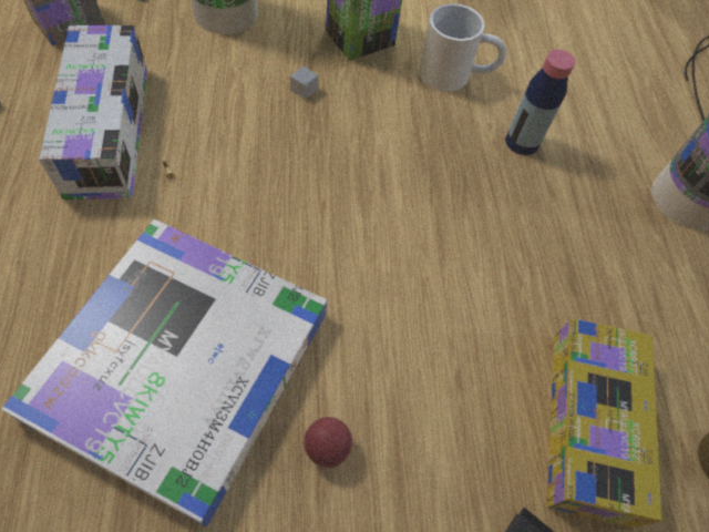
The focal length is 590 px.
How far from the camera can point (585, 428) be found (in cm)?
51.7

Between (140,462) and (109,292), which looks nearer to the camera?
(140,462)

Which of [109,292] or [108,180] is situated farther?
[108,180]

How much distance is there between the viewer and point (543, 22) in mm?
859

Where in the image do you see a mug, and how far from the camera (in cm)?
[453,54], 72.4 cm

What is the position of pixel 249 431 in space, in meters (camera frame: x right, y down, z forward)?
(-0.090, 0.142, 0.507)

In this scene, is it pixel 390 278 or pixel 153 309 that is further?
pixel 390 278

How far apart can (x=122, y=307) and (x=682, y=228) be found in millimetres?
617

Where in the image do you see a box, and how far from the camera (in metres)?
[172,368], 0.529 metres

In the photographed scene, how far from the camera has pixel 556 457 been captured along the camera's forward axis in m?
0.53

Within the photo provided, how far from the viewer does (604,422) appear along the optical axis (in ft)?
1.71

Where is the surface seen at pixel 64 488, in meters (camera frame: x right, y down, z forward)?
(-0.249, 0.191, 0.505)

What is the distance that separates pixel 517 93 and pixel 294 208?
345mm

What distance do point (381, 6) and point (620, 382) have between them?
0.52 meters

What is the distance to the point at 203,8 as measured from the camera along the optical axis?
0.77 meters

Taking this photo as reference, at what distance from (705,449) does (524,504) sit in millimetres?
179

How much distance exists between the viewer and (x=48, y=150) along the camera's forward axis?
1.955ft

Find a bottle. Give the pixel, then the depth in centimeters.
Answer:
[541, 103], 65.8 centimeters

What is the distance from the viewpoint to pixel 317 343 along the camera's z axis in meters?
0.59

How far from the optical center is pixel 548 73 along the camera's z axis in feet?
2.08
